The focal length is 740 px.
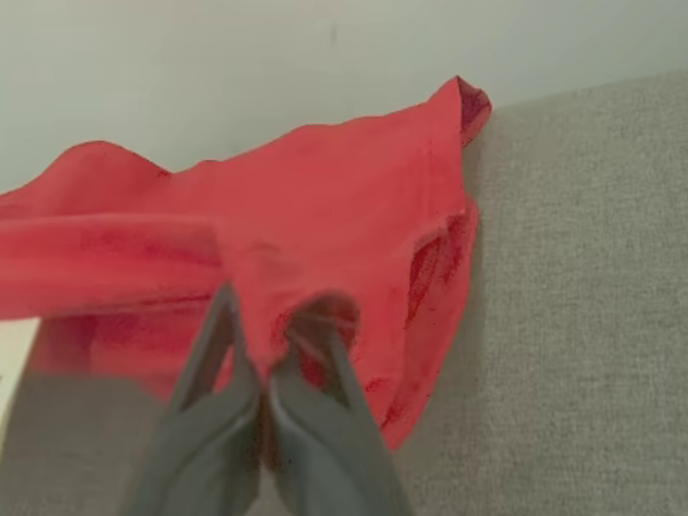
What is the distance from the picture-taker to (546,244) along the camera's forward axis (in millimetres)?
261

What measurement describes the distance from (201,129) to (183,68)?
53mm

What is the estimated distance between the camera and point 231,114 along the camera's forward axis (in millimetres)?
574

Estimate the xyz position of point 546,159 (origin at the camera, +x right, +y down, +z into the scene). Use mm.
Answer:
(83, -41, 308)

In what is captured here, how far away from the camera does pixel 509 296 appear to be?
0.248 m

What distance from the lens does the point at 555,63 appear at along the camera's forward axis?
489 mm

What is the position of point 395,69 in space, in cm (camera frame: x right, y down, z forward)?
(3.6, -13.2, 51.8)

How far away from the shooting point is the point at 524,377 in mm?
218

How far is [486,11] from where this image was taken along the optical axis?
0.478 meters

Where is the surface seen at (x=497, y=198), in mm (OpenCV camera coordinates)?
(61, -24, 296)

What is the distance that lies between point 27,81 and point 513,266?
0.492 metres

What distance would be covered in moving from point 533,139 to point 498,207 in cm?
5.1

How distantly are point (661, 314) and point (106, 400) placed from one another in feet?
0.641

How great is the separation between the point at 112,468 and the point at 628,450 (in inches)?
6.41

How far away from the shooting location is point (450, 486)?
0.197 m

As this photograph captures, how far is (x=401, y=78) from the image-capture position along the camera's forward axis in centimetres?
52.1

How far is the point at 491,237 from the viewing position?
0.277 metres
